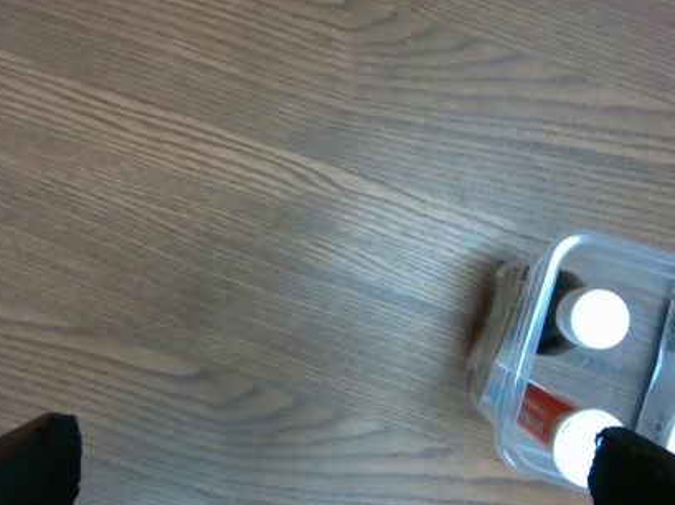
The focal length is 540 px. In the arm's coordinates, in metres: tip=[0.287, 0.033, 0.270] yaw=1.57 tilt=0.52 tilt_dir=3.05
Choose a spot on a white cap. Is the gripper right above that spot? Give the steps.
White cap: pixel (571, 443)
Where the gripper would land: (310, 326)
Error right in the image ≈ 0.113 m
Error up in the image ≈ -0.039 m
Image right, in the arm's axes = (cos(yaw), sin(yaw)) = (cos(1.57), sin(1.57)) = (0.001, 1.000)
Image up, in the arm's axes = (-sin(yaw), cos(yaw)) = (-1.000, 0.001)
Move = error right × image right + error up × image up = 0.113 × (0.001, 1.000) + (-0.039) × (-1.000, 0.001) = (0.039, 0.113) m
New position = tip + move = (0.287, 0.033) + (0.039, 0.113) = (0.326, 0.146) m
Length of the move = √(0.039² + 0.113²) = 0.120 m
Lined up (within 0.02 m)? 0.120 ≥ 0.02, so no
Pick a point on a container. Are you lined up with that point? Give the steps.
Container: pixel (631, 378)
Where the gripper would land: (310, 326)
Error right in the image ≈ 0.227 m
Error up in the image ≈ -0.035 m
Image right, in the arm's axes = (cos(yaw), sin(yaw)) = (cos(1.57), sin(1.57)) = (0.001, 1.000)
Image up, in the arm's axes = (-sin(yaw), cos(yaw)) = (-1.000, 0.001)
Move = error right × image right + error up × image up = 0.227 × (0.001, 1.000) + (-0.035) × (-1.000, 0.001) = (0.035, 0.227) m
New position = tip + move = (0.287, 0.033) + (0.035, 0.227) = (0.322, 0.260) m
Length of the move = √(0.035² + 0.227²) = 0.230 m
Lined up (within 0.02 m)? 0.230 ≥ 0.02, so no
